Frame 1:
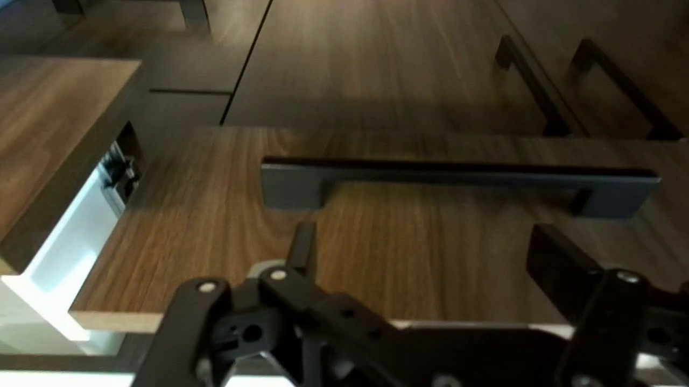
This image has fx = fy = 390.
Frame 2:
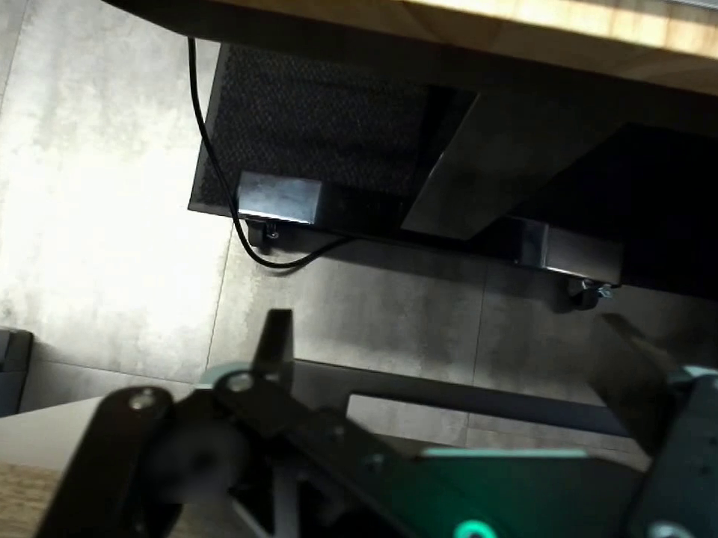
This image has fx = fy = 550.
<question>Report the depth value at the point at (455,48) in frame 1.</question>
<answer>Depth: 577 millimetres.</answer>
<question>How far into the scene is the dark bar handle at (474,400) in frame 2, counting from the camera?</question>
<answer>210 millimetres from the camera.</answer>
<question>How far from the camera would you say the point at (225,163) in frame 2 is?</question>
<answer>Estimated at 965 millimetres.</answer>
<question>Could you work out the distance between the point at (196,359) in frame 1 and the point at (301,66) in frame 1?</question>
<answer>They're about 481 millimetres apart.</answer>
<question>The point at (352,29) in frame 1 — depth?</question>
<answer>Around 604 millimetres.</answer>
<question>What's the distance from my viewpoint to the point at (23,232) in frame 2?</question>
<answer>Roughly 935 millimetres from the viewpoint.</answer>
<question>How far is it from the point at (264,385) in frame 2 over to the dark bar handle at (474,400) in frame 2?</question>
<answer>Straight line: 118 millimetres.</answer>
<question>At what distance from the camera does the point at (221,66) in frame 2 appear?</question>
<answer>Looks like 988 millimetres.</answer>
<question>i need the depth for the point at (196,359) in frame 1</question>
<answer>Somewhere near 82 millimetres.</answer>
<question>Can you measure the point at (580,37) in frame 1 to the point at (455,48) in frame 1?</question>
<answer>About 216 millimetres.</answer>
